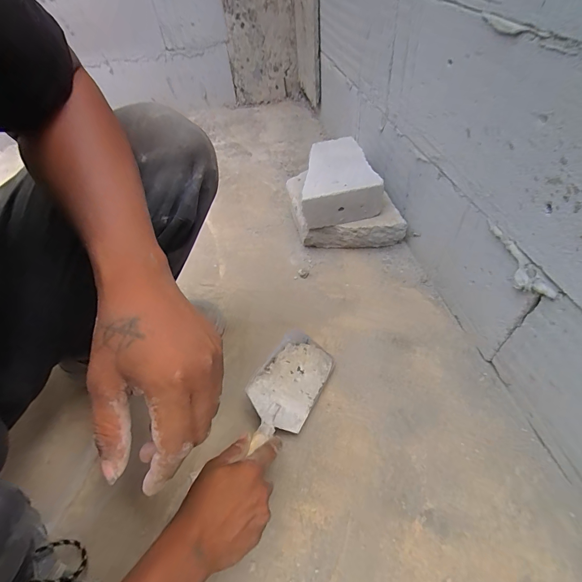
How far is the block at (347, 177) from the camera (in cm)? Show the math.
Edges: (342, 137), (342, 224)
Actual size: about 17.9 cm
Apparent size = 224 - 137 = 87 px
Focal length: about 350 px
Distance = focal length * actual size / apparent size = 350 * 17.9 / 87 = 72.0 cm
